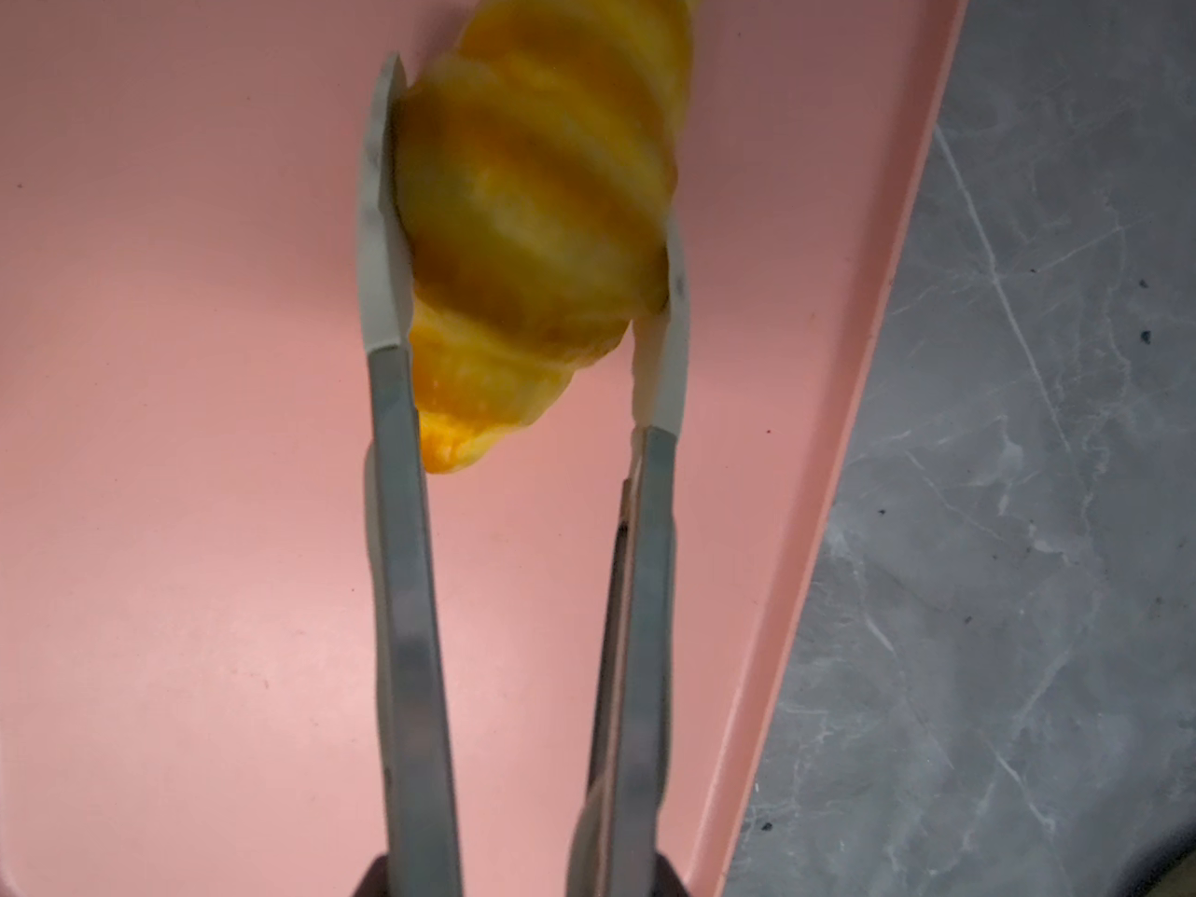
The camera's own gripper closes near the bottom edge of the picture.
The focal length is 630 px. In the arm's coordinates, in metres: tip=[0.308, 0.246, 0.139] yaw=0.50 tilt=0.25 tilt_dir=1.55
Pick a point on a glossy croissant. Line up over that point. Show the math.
Glossy croissant: pixel (540, 120)
Going straight down, the gripper lands at: (463, 592)
Gap right in the picture ≈ 0.012 m
Gap up in the picture ≈ 0.112 m
Picture right, in the arm's axes = (cos(yaw), sin(yaw)) = (cos(0.50), sin(0.50)) = (0.878, 0.479)
Picture up, in the arm's axes = (-sin(yaw), cos(yaw)) = (-0.479, 0.878)
Move = gap right × picture right + gap up × picture up = 0.012 × (0.878, 0.479) + 0.112 × (-0.479, 0.878) = (-0.043, 0.104) m
New position = tip + move = (0.308, 0.246) + (-0.043, 0.104) = (0.265, 0.350) m
Distance to move = √((-0.043)² + 0.104²) = 0.113 m
Lined up already (within 0.02 m)? 0.113 ≥ 0.02, so no
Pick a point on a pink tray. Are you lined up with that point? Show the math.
Pink tray: pixel (123, 136)
Going straight down, the gripper lands at: (463, 592)
Gap right in the picture ≈ -0.085 m
Gap up in the picture ≈ 0.123 m
Picture right, in the arm's axes = (cos(yaw), sin(yaw)) = (cos(0.50), sin(0.50)) = (0.878, 0.479)
Picture up, in the arm's axes = (-sin(yaw), cos(yaw)) = (-0.479, 0.878)
Move = gap right × picture right + gap up × picture up = -0.085 × (0.878, 0.479) + 0.123 × (-0.479, 0.878) = (-0.134, 0.067) m
New position = tip + move = (0.308, 0.246) + (-0.134, 0.067) = (0.174, 0.313) m
Distance to move = √((-0.134)² + 0.067²) = 0.150 m
Lined up (within 0.02 m)? 0.150 ≥ 0.02, so no
